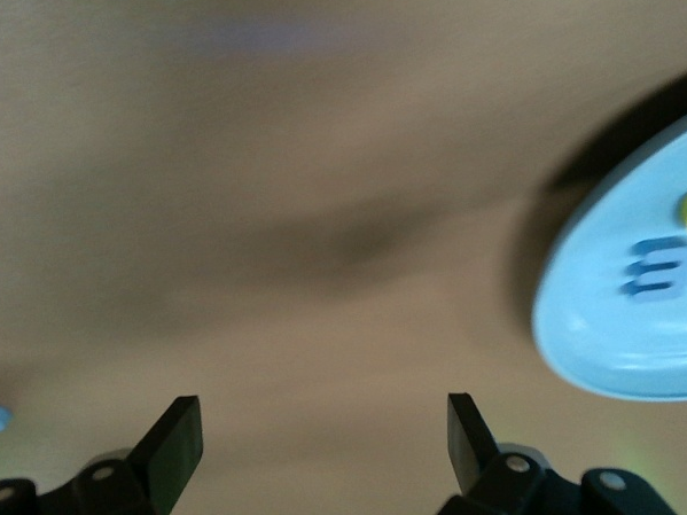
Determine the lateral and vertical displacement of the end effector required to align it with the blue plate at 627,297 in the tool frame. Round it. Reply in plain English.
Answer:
The alignment correction needed for the blue plate at 627,297 in the gripper frame is 6 in right and 1 in up.
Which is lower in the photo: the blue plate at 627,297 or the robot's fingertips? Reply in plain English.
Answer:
In the photo, the robot's fingertips appear lower than the blue plate at 627,297.
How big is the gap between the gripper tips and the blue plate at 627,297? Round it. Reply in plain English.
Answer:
Measured from the fingertips, the blue plate at 627,297 is 6 in away.
